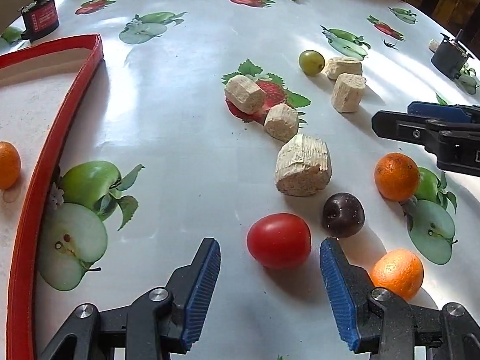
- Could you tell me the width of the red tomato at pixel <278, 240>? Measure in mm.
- 34 mm
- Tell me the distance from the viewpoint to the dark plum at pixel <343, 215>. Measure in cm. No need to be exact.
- 15 cm
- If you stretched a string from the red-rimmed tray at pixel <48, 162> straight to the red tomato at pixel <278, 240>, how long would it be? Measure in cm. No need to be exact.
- 16 cm
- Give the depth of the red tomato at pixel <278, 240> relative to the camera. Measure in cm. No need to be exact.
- 13 cm
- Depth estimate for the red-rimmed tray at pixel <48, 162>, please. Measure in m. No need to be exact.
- 0.13 m
